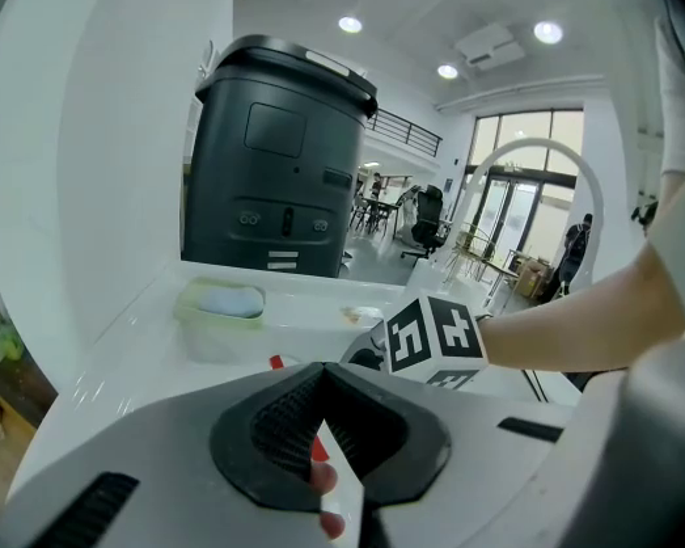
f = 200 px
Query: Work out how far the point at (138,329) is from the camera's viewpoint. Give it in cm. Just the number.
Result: 14.7
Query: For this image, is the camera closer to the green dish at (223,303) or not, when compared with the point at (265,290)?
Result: yes
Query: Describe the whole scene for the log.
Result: The gripper's dark jaws are in the foreground over a glossy white surface, with a pale green dish holding a light-coloured item on the left and a person's arm reaching in from the right beside a patterned cube. A large dark container stands behind. Beyond it is a bright room with tables, chairs, a railing above and tall glass windows and doors.
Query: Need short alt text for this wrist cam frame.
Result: Fisheye view past a gripper's dark jaws to a glossy white surface and a bright open room.
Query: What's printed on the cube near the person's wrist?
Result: It has black-and-white blocky square patterns, like fiducial markers.
